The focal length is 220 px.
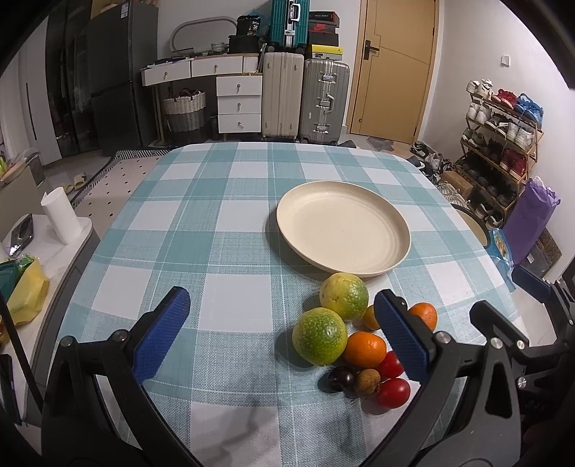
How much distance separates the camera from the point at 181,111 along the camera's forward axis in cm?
160.1

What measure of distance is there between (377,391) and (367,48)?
8.792 feet

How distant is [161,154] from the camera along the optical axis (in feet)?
5.62

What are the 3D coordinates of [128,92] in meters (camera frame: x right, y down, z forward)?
(-1.446, -1.259, 1.412)

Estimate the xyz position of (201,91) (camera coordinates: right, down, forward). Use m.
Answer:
(-0.720, -1.195, 1.608)

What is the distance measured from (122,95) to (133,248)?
216.4 cm

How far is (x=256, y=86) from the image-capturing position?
1488mm

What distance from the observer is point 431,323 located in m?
0.19

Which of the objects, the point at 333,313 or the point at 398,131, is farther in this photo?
the point at 398,131

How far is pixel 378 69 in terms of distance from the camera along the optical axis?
5.976 feet

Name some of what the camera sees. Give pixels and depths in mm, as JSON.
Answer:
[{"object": "checked tablecloth", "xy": [216, 230], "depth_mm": 342}]

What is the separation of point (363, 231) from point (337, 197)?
9.1cm

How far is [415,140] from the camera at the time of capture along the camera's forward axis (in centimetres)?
236.6

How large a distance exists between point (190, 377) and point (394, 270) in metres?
0.31

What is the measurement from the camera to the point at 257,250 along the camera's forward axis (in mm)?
317

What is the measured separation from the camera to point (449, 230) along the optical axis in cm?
38.1

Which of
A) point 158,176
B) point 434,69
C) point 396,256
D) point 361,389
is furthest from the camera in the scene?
point 434,69

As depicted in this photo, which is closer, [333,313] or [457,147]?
[333,313]
